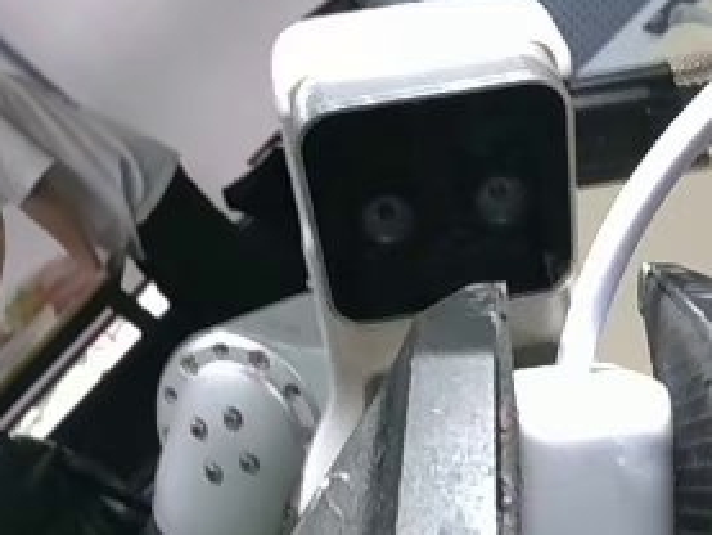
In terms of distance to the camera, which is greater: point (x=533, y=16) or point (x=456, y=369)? Point (x=533, y=16) lies farther out.
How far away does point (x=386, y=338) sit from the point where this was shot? About 172mm.
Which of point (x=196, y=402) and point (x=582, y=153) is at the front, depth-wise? It looks like point (x=582, y=153) is nearer.
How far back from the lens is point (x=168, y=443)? The camera is 269mm from point (x=168, y=443).
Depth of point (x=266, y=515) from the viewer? 258mm, roughly.
